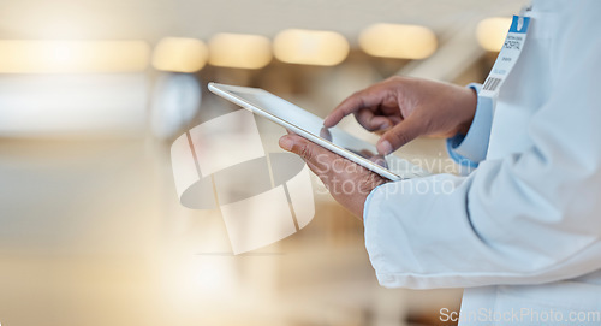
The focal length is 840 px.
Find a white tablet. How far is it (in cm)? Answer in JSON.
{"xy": [317, 131], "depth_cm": 84.6}
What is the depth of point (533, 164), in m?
0.672
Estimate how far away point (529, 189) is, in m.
0.673
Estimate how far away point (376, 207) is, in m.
0.741
